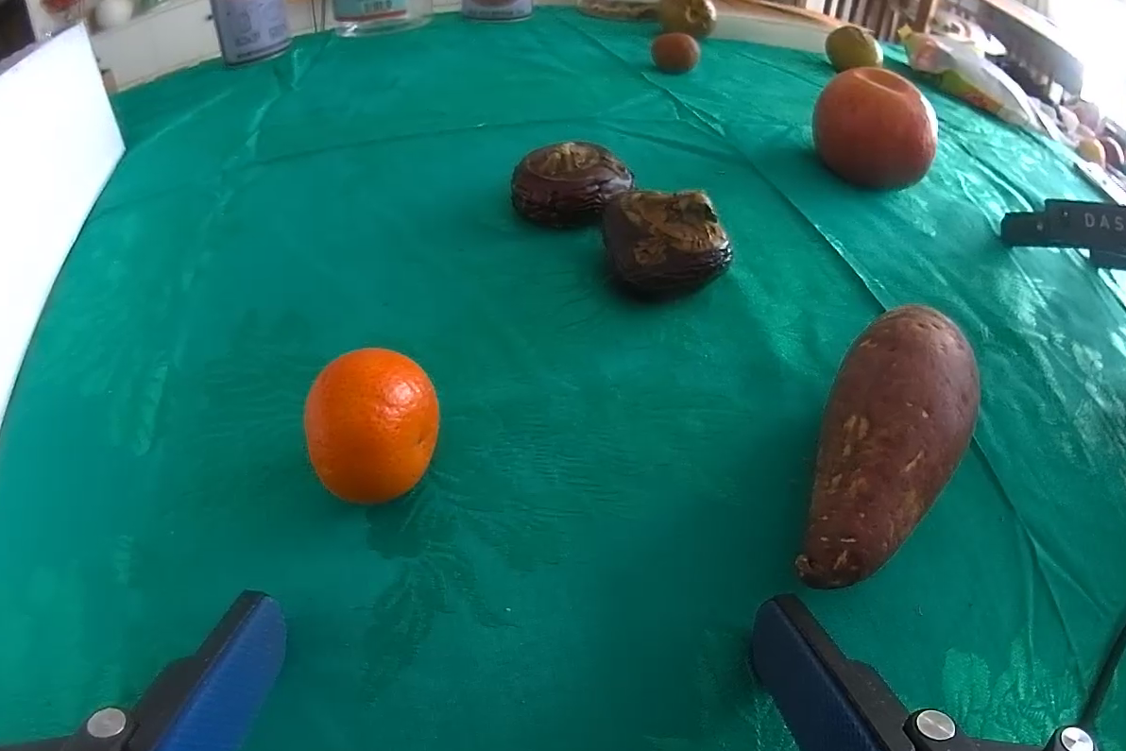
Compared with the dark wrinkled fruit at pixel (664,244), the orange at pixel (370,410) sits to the left in the photo.
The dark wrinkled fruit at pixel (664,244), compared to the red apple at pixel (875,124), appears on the left side in the image.
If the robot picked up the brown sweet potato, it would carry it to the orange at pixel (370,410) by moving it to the left in the frame.
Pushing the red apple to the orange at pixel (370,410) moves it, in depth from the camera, closer
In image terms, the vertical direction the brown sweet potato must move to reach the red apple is up.
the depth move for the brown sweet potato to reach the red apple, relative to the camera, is farther
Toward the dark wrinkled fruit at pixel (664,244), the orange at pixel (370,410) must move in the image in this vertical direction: up.
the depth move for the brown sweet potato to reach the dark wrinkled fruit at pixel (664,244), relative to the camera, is farther
